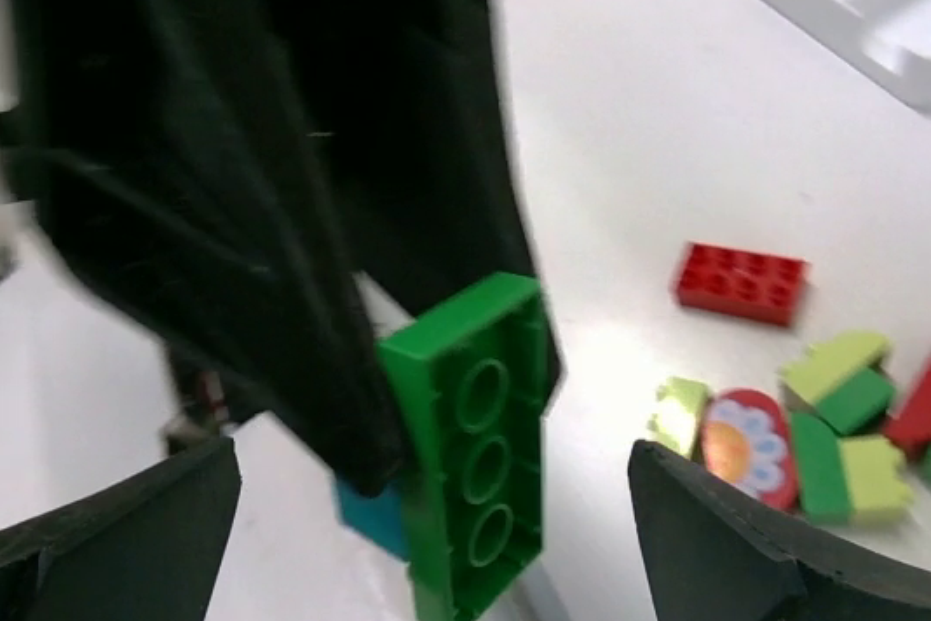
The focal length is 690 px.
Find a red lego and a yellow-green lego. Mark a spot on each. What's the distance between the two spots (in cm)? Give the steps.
Red lego: pixel (734, 283), depth ≈ 36.8 cm
Yellow-green lego: pixel (680, 398), depth ≈ 34.2 cm
Difference across the image ≈ 7.2 cm
Depth difference = 36.8 - 34.2 = 2.6 cm
Straight-line distance = √(difference across the image² + depth difference²) = √(7.2² + 2.6²) = 7.7 cm
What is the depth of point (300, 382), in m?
0.108
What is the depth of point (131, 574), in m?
0.102
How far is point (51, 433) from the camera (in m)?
0.577
